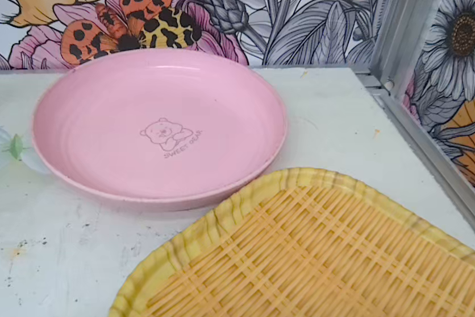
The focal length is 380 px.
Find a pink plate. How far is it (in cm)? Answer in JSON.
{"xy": [158, 128], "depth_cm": 32.5}
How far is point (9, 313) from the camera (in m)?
0.209
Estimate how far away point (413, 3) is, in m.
0.421
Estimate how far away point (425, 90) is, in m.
0.439
